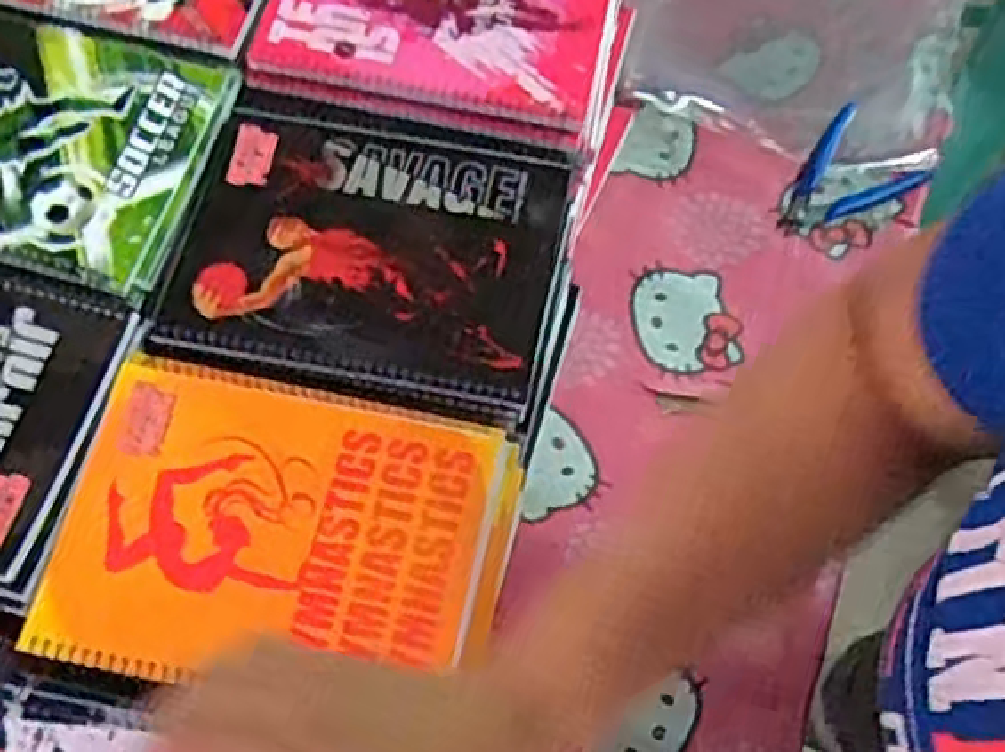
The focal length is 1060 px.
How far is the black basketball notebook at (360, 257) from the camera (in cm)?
57.3
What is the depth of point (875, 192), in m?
0.777
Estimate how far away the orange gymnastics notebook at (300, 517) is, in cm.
51.9
